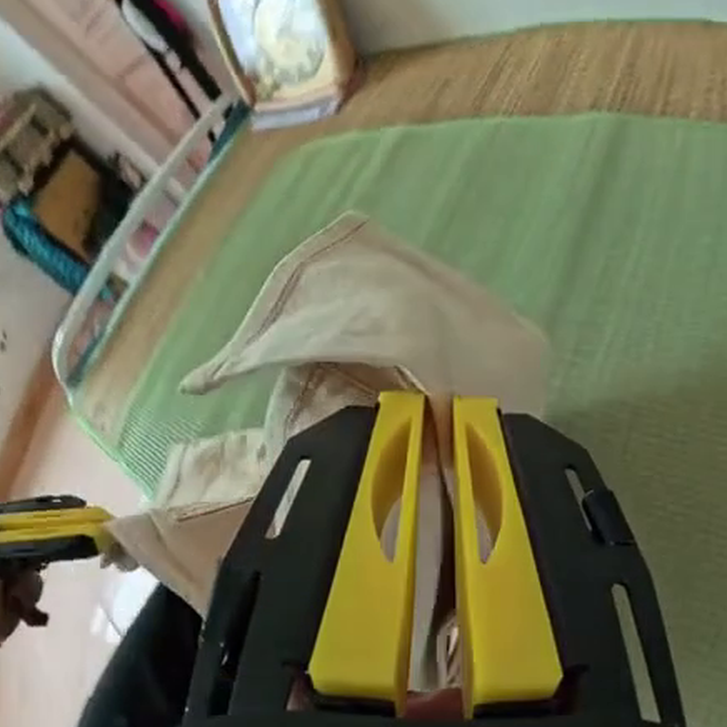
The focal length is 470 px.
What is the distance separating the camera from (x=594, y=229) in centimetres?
42.7

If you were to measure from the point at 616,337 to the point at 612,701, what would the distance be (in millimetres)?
375

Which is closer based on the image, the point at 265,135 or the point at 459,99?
the point at 459,99

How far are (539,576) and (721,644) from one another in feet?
0.998

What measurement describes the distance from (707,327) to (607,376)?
9.9 cm

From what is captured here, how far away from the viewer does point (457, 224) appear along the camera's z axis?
1.737 feet

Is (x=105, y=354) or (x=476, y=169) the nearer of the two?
(x=476, y=169)

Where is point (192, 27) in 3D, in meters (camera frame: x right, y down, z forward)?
(-0.464, -0.857, 1.009)

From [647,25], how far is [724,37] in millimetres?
122

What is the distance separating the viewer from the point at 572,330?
0.392 m

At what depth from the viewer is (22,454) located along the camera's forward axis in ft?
8.074

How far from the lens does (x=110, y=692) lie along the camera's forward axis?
397mm

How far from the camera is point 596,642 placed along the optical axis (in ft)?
0.182

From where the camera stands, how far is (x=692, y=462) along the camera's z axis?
288 mm

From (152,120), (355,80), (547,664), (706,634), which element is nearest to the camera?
(547,664)

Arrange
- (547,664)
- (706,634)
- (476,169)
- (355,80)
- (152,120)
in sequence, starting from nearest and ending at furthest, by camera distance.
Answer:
(547,664) → (706,634) → (476,169) → (355,80) → (152,120)

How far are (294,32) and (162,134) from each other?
1.141 meters

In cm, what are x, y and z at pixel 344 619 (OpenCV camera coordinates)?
(-0.4, 3.9, 6.5)

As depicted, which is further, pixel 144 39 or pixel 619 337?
pixel 144 39

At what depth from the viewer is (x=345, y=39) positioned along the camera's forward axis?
0.805 m

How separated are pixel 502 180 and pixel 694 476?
39.6 centimetres

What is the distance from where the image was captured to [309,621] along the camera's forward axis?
6.5cm

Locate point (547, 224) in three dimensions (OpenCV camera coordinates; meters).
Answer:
(0.191, -0.151, 0.460)
